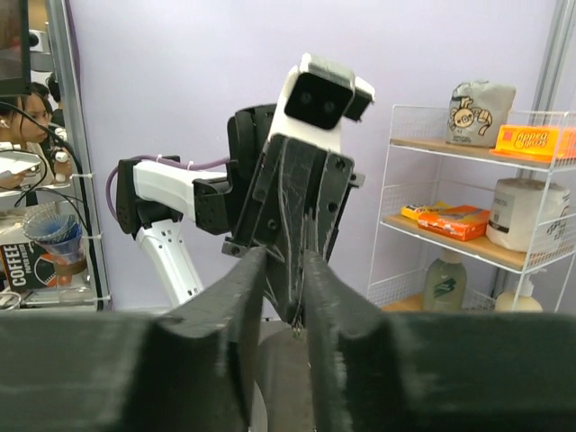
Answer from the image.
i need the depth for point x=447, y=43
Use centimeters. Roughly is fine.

Around 74cm.

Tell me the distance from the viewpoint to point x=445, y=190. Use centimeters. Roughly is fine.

Around 85cm.

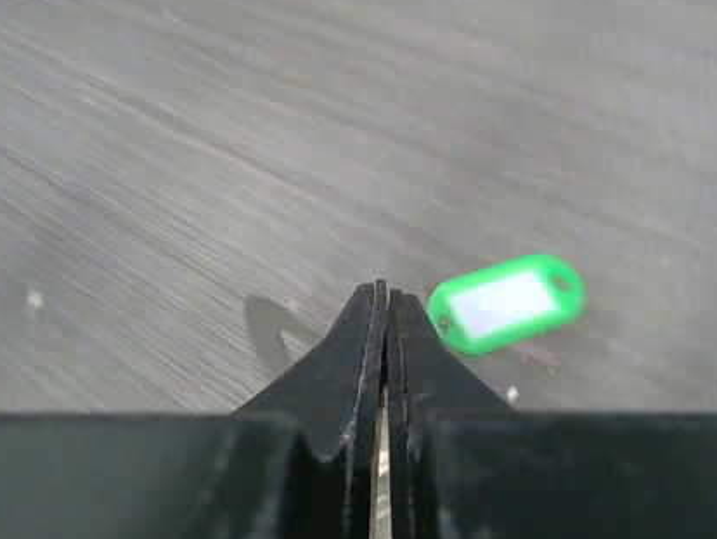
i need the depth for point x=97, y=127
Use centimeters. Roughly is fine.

Around 42cm.

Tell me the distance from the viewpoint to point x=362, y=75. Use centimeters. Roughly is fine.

Around 35cm.

